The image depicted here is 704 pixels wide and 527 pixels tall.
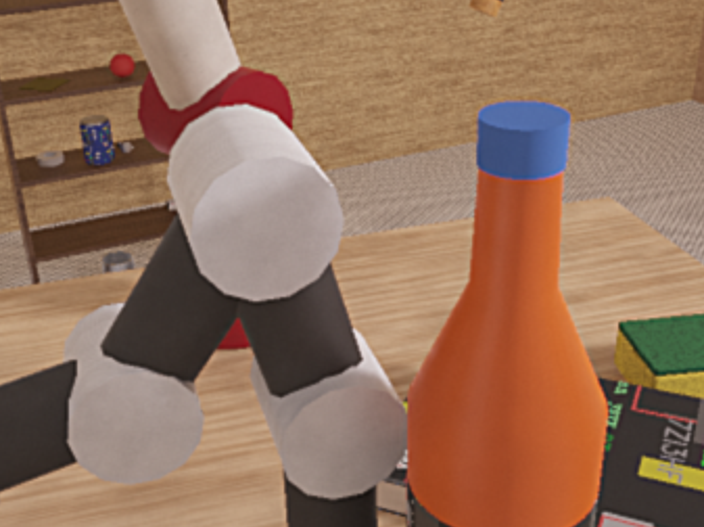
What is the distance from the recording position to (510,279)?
1.087 ft

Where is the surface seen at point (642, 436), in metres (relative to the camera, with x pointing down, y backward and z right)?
(0.109, -0.611, 0.183)

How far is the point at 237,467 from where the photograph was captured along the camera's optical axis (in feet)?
2.06

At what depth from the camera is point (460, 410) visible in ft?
1.13

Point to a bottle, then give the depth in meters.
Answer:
(502, 475), 0.343 meters

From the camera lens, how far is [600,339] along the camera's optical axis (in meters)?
0.76

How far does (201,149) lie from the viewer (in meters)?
0.36

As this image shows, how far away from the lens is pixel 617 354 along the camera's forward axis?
71.7cm

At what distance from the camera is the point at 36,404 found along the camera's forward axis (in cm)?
40.5

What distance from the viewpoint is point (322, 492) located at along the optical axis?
1.366 ft
